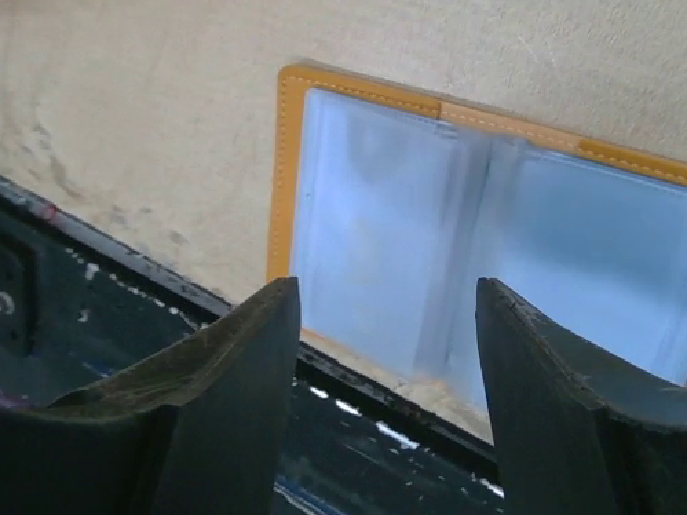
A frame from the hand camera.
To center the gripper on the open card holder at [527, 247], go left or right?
Should be right.
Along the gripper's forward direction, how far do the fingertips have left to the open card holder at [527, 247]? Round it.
Roughly 0.03 m ahead of the tips.
